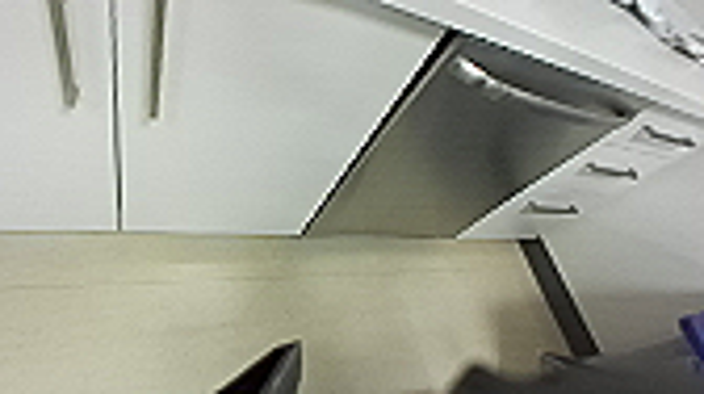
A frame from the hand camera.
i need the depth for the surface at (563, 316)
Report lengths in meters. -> Somewhere near 1.54 meters.
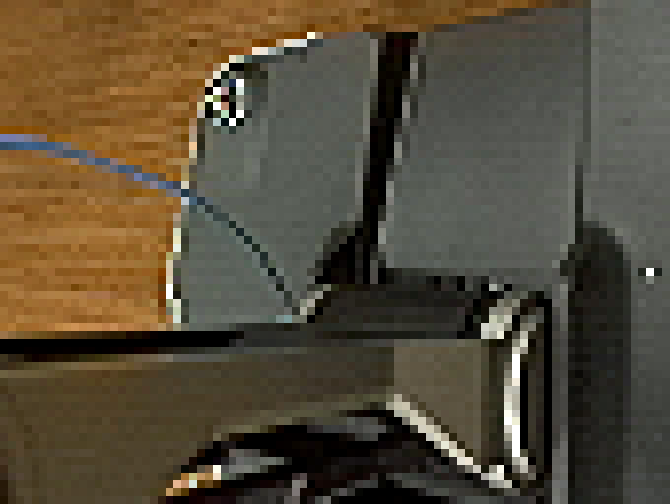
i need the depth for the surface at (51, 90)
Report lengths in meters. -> Somewhere near 1.27 meters.
